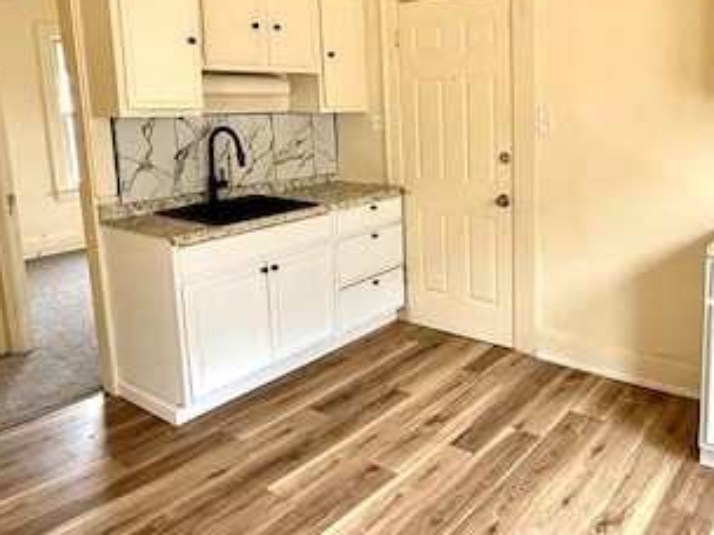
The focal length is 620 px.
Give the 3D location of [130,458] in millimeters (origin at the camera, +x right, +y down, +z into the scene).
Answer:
(-881, 759, 2878)

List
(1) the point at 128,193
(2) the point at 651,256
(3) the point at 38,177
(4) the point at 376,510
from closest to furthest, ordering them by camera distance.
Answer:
(4) the point at 376,510 → (2) the point at 651,256 → (1) the point at 128,193 → (3) the point at 38,177

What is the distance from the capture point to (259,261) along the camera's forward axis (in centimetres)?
313

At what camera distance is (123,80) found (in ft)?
9.39

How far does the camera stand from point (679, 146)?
8.35ft

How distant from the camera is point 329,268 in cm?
348

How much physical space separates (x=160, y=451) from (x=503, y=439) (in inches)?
56.7

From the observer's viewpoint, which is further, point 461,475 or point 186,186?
point 186,186

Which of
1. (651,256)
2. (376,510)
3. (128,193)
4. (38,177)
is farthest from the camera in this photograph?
(38,177)

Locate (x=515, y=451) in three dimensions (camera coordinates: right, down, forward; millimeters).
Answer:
(675, 751, 2579)

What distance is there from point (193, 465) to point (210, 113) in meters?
1.76

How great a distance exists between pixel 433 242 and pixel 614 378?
1.30m

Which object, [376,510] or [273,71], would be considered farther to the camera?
[273,71]

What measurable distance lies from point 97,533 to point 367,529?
0.92 m

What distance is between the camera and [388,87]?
3.68 meters

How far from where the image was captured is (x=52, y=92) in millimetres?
6627

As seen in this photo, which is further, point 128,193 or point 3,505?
point 128,193

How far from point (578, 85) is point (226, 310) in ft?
6.54

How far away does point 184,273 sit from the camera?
287 cm

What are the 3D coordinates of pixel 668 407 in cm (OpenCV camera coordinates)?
(146, 65, 276)

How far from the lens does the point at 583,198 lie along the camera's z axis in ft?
9.69

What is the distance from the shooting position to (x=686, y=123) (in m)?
2.50

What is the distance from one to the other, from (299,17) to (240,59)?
46cm
